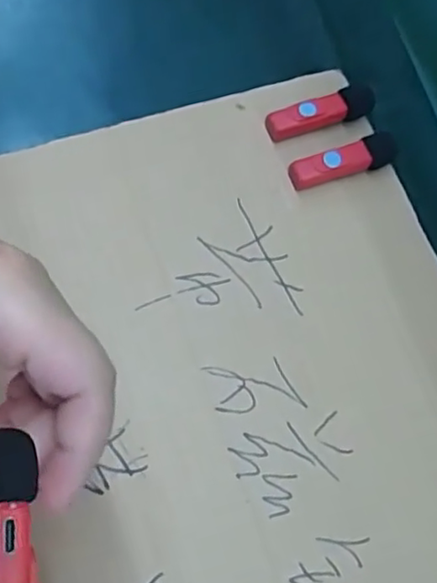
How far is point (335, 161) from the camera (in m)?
0.354
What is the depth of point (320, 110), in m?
0.361
